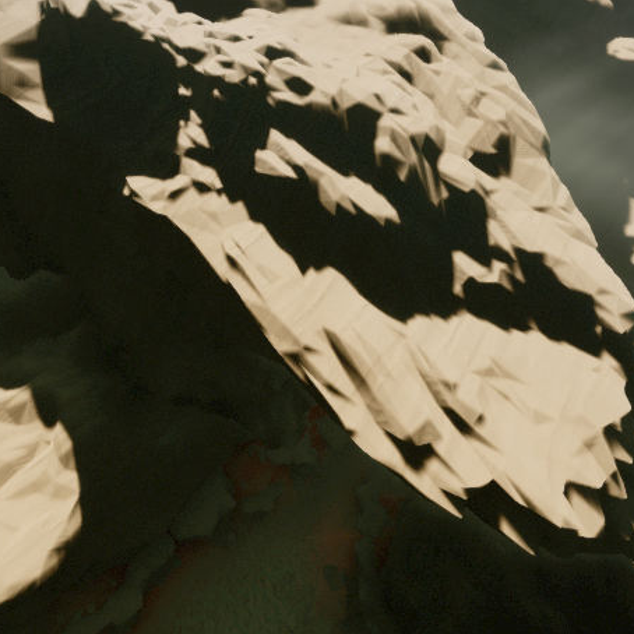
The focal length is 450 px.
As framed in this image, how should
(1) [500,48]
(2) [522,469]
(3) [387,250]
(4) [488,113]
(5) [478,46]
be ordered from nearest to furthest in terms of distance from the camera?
1. (2) [522,469]
2. (3) [387,250]
3. (4) [488,113]
4. (5) [478,46]
5. (1) [500,48]

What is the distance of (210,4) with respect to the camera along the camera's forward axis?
20079 mm

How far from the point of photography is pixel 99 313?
17.9 m

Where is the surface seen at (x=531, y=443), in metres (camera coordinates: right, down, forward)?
(6.14, 3.55, 14.32)

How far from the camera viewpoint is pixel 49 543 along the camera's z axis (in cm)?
1391

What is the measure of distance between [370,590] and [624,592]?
1169 cm

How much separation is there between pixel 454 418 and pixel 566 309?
645cm

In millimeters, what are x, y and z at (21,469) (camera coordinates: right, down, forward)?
(-9660, 4916, 14261)

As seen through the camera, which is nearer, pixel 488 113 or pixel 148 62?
pixel 148 62

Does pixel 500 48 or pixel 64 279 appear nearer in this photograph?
pixel 64 279

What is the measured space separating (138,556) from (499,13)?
64.0 meters

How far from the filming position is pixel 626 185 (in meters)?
52.9

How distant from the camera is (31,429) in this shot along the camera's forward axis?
14.9 meters

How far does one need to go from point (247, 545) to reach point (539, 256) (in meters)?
19.8

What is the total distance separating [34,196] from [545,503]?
2110 cm

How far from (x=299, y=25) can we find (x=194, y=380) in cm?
1703

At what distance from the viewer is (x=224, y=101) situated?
16311 mm

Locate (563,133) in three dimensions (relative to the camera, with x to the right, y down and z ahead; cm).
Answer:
(2924, -2236, 5477)

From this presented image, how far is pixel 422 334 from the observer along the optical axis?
1485cm

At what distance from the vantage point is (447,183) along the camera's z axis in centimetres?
1690

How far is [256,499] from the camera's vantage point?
26.8 m

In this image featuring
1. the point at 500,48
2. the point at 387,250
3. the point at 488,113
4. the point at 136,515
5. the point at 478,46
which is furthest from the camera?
the point at 500,48

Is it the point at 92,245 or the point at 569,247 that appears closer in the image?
the point at 569,247
